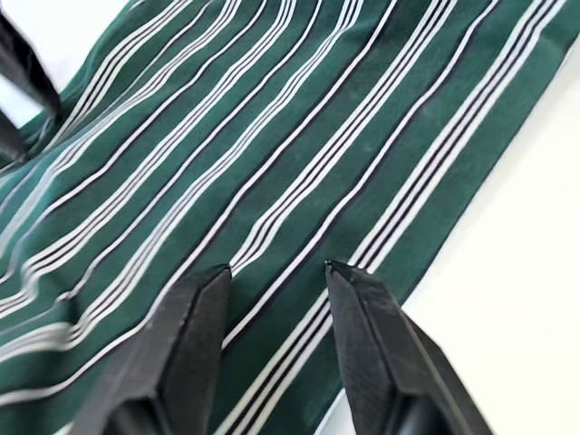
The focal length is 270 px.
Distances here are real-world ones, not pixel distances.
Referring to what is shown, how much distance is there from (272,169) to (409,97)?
0.07 m

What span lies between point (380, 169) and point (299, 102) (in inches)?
2.07

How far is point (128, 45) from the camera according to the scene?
6.64 inches

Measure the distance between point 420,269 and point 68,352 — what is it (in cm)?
13.4

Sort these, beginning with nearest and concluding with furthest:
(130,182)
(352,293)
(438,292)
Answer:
(352,293), (438,292), (130,182)

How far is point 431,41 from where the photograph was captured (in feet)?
0.42

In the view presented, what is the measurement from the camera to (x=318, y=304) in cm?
9.6

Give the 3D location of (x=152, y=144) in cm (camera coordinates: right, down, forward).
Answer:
(-6.9, -4.7, 14.1)

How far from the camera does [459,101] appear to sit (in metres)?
0.12

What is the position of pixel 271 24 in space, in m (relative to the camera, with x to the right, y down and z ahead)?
(-0.010, -0.121, 0.157)

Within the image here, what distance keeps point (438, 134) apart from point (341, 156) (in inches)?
1.58

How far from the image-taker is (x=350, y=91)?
0.13 meters

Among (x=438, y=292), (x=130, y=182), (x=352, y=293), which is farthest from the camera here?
(x=130, y=182)

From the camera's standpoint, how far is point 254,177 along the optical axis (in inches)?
4.76

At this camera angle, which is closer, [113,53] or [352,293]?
[352,293]

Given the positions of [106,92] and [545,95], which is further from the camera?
[106,92]

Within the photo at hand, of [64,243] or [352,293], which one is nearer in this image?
[352,293]

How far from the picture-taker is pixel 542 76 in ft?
0.37

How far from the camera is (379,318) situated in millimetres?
63

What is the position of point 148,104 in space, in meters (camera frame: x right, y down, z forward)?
(-0.078, -0.073, 0.153)

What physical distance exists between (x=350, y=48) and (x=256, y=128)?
6.2 cm

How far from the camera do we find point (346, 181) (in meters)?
0.11

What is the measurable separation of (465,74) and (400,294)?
0.10 m
